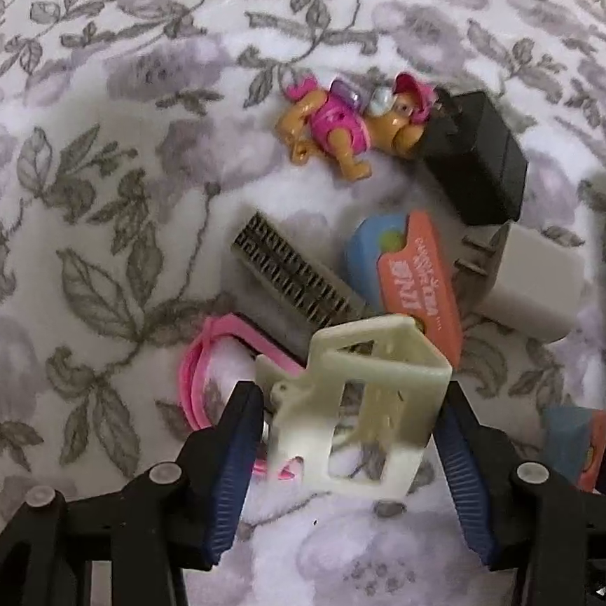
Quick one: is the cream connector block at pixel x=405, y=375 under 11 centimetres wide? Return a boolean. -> True
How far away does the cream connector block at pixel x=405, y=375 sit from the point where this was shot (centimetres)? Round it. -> About 11 centimetres.
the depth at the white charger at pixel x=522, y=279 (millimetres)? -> Close to 167 millimetres.
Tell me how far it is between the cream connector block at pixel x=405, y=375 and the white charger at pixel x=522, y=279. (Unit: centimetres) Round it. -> Somewhere around 9 centimetres.
